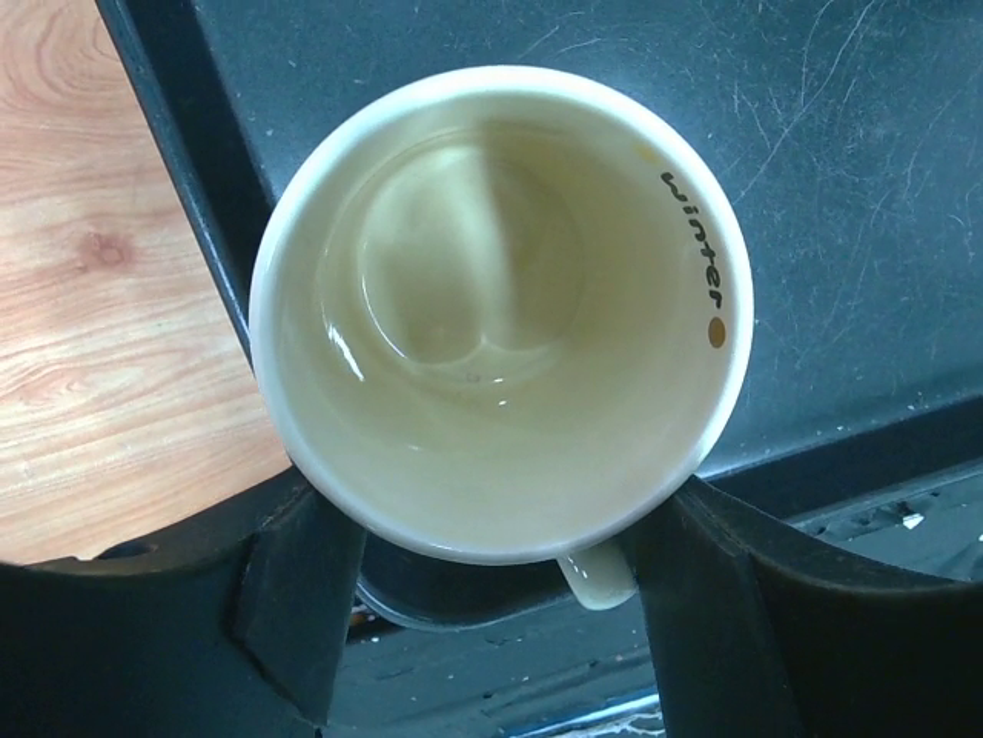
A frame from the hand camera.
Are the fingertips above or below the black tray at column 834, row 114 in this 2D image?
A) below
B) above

A

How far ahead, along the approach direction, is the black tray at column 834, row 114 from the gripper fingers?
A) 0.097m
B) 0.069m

A

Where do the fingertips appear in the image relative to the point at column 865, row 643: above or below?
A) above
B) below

A

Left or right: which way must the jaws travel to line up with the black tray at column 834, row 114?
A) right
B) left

A

